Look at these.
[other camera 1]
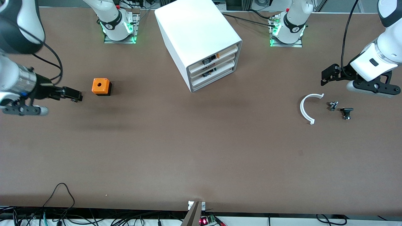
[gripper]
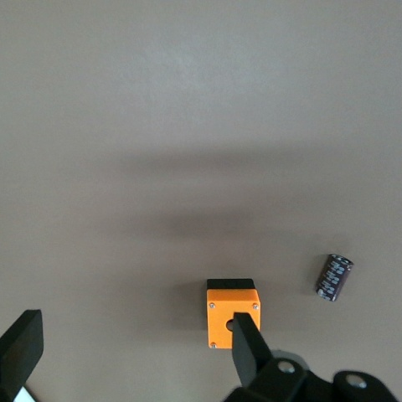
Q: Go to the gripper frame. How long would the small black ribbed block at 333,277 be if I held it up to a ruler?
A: 0.066 m.
